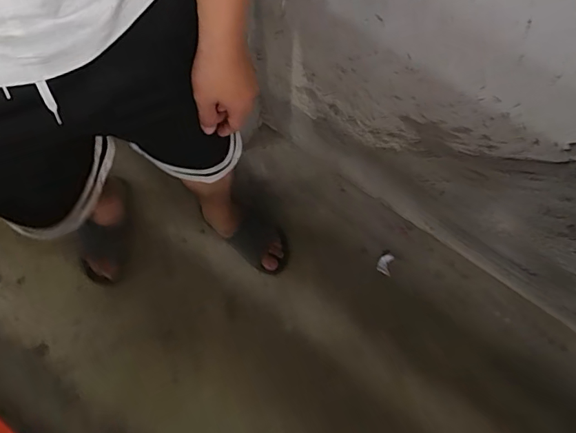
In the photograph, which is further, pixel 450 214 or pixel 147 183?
pixel 147 183

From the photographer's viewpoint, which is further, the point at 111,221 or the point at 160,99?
the point at 111,221

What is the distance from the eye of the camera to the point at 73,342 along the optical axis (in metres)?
1.07

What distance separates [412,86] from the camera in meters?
0.73

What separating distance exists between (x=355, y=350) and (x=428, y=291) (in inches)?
9.55

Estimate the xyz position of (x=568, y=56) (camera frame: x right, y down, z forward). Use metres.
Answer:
(0.319, -0.181, 0.510)

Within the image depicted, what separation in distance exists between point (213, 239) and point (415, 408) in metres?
0.65

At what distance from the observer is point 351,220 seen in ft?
3.88

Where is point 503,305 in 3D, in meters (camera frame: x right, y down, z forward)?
(0.562, 0.231, 1.168)

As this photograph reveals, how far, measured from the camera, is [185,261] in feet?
3.74

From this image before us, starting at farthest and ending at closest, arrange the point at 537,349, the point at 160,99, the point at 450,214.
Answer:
the point at 537,349
the point at 450,214
the point at 160,99

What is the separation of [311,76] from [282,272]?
48.9cm

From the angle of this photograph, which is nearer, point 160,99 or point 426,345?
point 160,99

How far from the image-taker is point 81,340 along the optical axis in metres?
1.07

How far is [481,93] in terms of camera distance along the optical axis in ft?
2.16

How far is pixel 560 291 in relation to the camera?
1044 mm

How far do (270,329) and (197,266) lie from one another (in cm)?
24.5

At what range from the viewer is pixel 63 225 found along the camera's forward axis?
0.72 meters

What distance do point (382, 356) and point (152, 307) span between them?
57.8 centimetres

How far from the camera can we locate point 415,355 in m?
1.11

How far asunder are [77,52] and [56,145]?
0.721ft

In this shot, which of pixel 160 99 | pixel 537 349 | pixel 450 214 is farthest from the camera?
pixel 537 349

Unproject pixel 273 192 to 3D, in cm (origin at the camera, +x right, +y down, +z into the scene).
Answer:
(-3.9, -6.3, 118.8)
